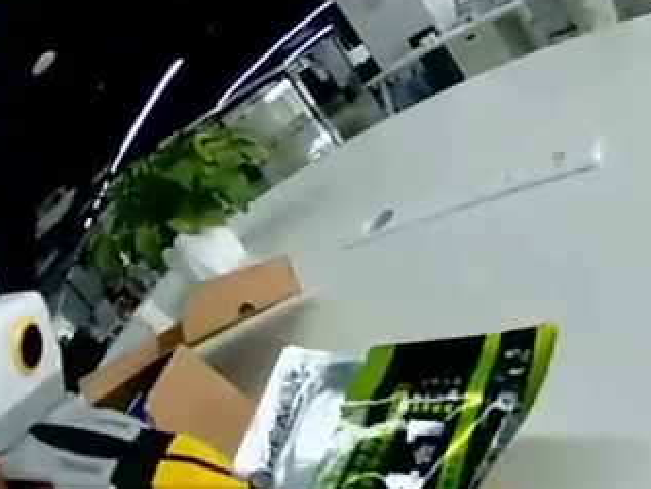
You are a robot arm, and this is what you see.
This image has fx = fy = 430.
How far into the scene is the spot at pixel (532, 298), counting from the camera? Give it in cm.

22.5 centimetres

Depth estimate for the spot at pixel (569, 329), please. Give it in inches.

7.4 inches

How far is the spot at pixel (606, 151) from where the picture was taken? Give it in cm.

29.5 centimetres

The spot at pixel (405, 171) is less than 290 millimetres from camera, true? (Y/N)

N

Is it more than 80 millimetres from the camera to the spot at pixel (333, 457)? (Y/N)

Y

